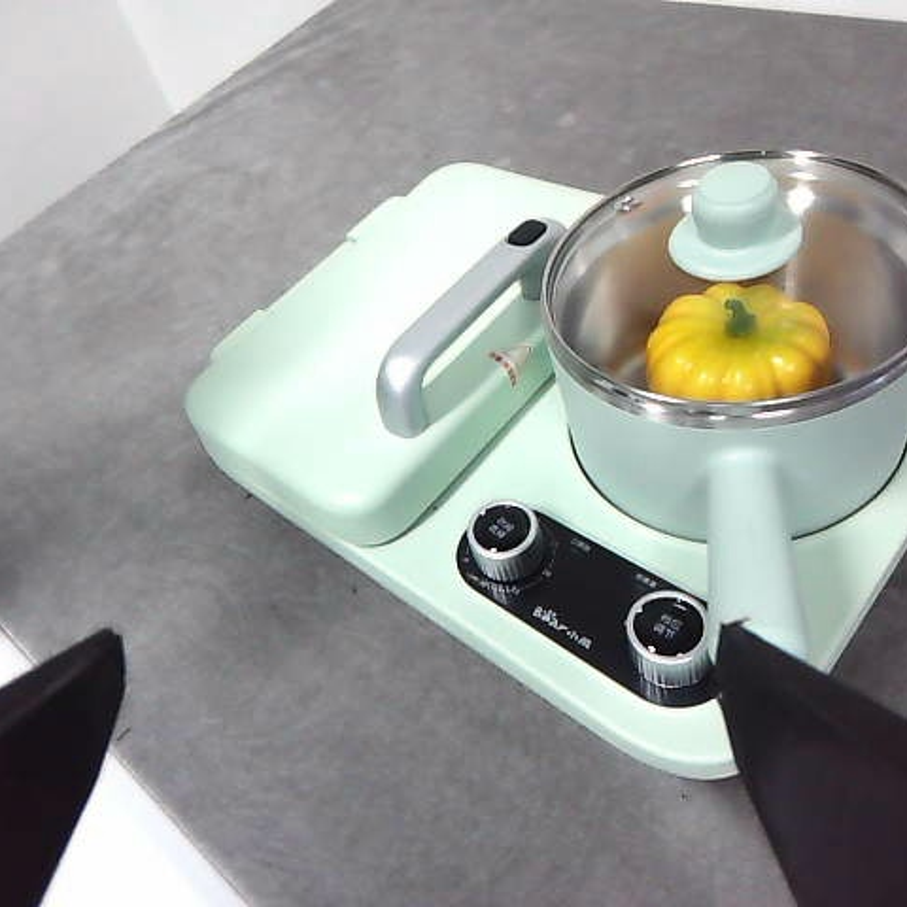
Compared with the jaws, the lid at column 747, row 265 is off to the right.
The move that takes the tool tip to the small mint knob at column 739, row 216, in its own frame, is 12 centimeters to the right, 4 centimeters up and 22 centimeters forward.
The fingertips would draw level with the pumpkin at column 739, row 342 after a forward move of 26 centimeters.
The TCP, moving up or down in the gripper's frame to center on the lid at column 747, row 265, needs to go 2 centimeters up.
